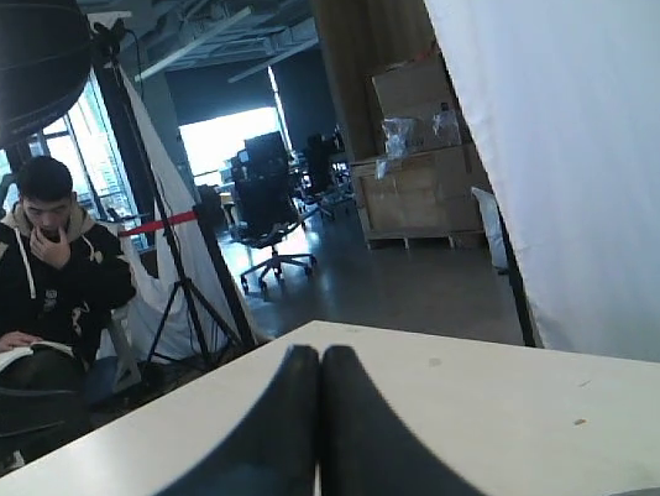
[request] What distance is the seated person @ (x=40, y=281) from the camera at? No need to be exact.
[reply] approximately 2.0 m
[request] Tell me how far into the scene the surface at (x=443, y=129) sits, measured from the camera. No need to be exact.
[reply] approximately 4.1 m
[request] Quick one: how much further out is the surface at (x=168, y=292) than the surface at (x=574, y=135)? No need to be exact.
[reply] approximately 1.7 m
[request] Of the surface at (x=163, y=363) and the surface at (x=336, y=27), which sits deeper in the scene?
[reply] the surface at (x=336, y=27)
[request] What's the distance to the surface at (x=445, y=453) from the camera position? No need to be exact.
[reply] approximately 0.6 m
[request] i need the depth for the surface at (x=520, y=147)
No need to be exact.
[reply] approximately 1.1 m
